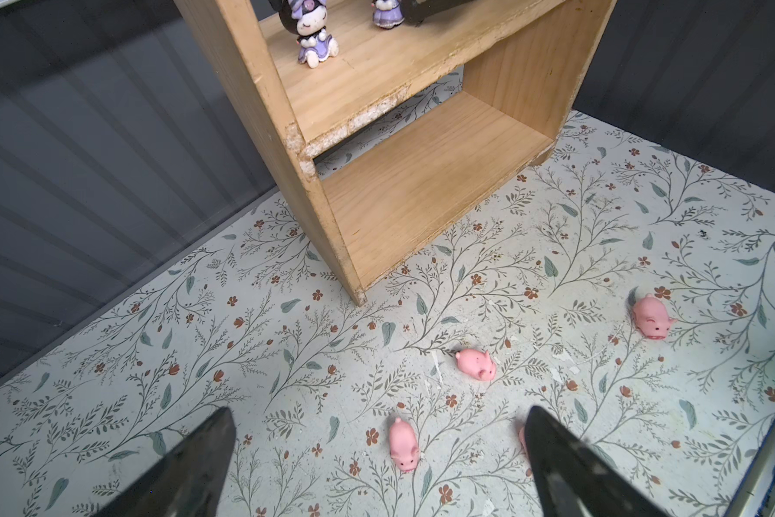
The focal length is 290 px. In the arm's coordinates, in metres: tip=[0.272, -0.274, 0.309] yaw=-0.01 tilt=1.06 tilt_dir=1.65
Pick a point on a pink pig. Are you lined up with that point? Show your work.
Pink pig: pixel (402, 436)
Spot straight below the gripper: (416, 454)
Gap right in the image: about -0.013 m
Gap up in the image: about 0.017 m
Image right, in the arm's axes = (cos(yaw), sin(yaw)) = (cos(-0.01), sin(-0.01)) = (1.000, -0.010)
Image up, in the arm's axes = (-sin(yaw), cos(yaw)) = (0.010, 1.000)
Move = gap right * image right + gap up * image up = -0.013 * (1.000, -0.010) + 0.017 * (0.010, 1.000) = (-0.013, 0.017) m
Goal = tip + move = (0.272, -0.274) + (-0.013, 0.017) = (0.259, -0.257) m
Distance to move = sqrt((-0.013)^2 + 0.017^2) = 0.021 m
Lined up (within 0.02 m)? 0.021 >= 0.02, so no
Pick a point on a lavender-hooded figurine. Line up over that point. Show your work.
Lavender-hooded figurine: pixel (388, 16)
Spot straight below the gripper: (416, 454)
Gap right in the image: about 0.014 m (measured in the arm's xy plane; from this camera angle, the point appears left of the landing spot)
Gap up in the image: about 0.287 m
Image right, in the arm's axes = (cos(yaw), sin(yaw)) = (cos(-0.01), sin(-0.01)) = (1.000, -0.010)
Image up, in the arm's axes = (-sin(yaw), cos(yaw)) = (0.010, 1.000)
Move = gap right * image right + gap up * image up = 0.014 * (1.000, -0.010) + 0.287 * (0.010, 1.000) = (0.017, 0.287) m
Goal = tip + move = (0.272, -0.274) + (0.017, 0.287) = (0.289, 0.013) m
Distance to move = sqrt(0.017^2 + 0.287^2) = 0.288 m
Lined up before moving (within 0.02 m)? 0.288 >= 0.02, so no
